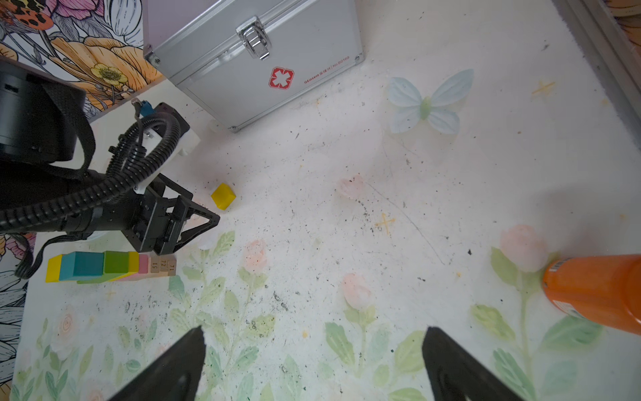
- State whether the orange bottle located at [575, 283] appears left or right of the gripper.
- Right
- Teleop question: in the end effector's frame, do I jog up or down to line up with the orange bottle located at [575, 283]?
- Down
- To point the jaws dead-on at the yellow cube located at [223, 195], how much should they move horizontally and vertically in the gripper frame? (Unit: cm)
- 14.7 cm left, 5.7 cm down
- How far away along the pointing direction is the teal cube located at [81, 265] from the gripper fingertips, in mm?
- About 168 mm
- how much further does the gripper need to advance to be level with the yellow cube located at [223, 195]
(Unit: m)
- About 0.284 m
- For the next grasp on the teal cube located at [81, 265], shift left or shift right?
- Left
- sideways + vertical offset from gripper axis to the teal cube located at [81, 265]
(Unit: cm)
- 29.4 cm left, 9.6 cm down
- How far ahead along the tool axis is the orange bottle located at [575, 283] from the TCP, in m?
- About 0.077 m
